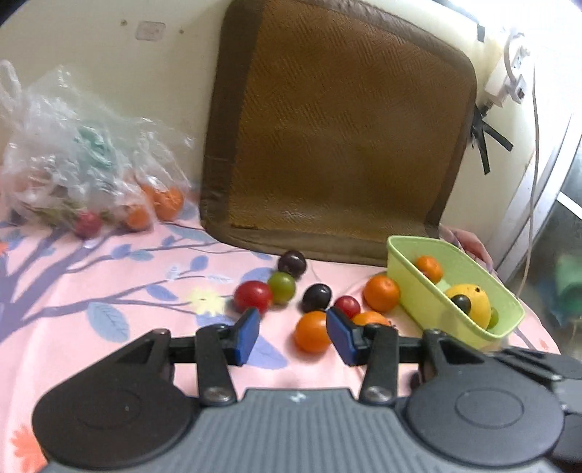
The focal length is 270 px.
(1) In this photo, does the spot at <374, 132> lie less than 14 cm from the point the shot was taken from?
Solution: no
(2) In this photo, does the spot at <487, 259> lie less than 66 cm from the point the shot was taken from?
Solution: yes
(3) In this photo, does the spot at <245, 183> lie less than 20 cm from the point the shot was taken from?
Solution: no
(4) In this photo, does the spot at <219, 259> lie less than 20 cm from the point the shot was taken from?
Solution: no
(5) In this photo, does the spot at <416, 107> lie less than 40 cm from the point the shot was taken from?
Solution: yes
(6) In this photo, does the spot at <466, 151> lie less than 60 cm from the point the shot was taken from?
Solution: yes
